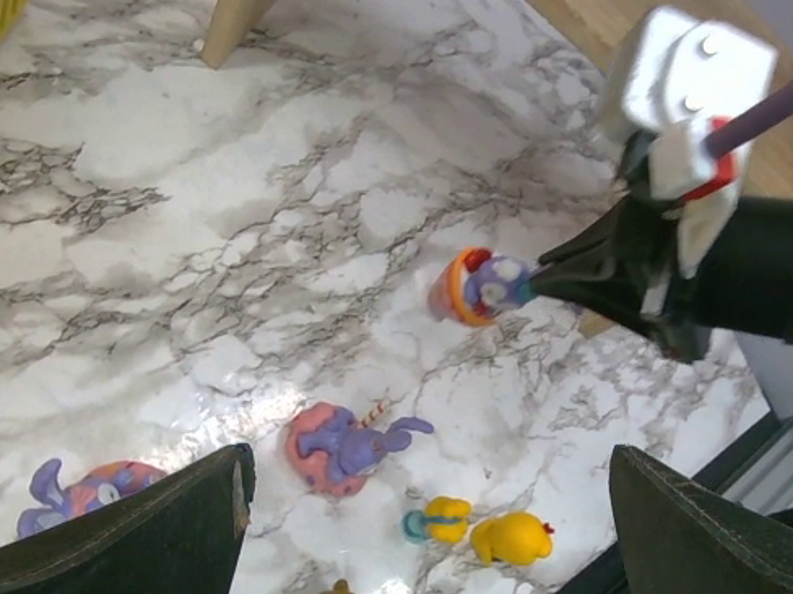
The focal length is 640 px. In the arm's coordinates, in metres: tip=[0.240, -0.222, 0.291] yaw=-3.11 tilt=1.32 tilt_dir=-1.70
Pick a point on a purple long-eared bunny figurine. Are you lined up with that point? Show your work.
Purple long-eared bunny figurine: at (111, 482)
Spot straight below the gripper: (189, 571)
Error right in the picture ≈ -0.051 m
Error up in the picture ≈ 0.037 m
Picture right, in the arm's axes = (cos(yaw), sin(yaw)) = (cos(-3.11), sin(-3.11)) = (-1.000, -0.032)
Picture up, in the arm's axes = (-sin(yaw), cos(yaw)) = (0.032, -1.000)
Move = error right × picture right + error up × picture up = -0.051 × (-1.000, -0.032) + 0.037 × (0.032, -1.000) = (0.052, -0.035) m
Target = tip + move = (0.240, -0.222) + (0.052, -0.035) = (0.292, -0.257) m
Length of the move = √(0.052² + (-0.035)²) = 0.063 m
Lined up (within 0.02 m)? 0.063 ≥ 0.02, so no
